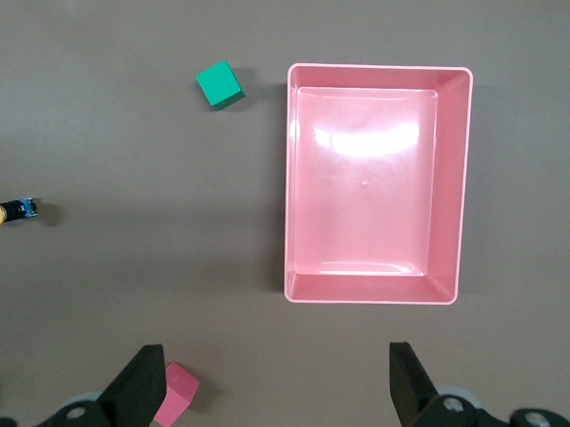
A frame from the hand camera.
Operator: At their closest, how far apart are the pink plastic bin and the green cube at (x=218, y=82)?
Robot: 6.5 cm
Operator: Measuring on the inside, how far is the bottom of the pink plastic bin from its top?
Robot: 9.0 cm
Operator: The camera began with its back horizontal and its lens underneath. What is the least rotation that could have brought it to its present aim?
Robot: 9°
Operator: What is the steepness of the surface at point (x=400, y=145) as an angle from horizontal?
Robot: 0°
